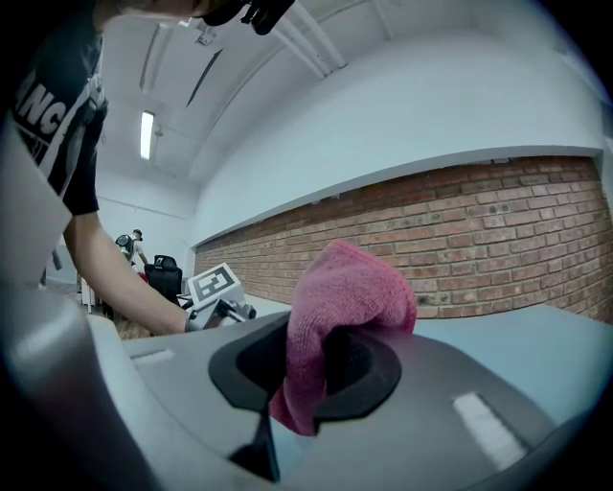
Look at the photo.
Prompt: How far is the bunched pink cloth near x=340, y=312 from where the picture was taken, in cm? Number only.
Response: 7.9

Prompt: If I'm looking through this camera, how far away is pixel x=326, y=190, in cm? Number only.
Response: 77.7

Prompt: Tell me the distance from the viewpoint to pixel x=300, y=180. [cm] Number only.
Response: 88.6

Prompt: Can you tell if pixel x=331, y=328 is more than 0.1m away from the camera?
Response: no

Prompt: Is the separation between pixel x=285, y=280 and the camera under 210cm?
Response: yes

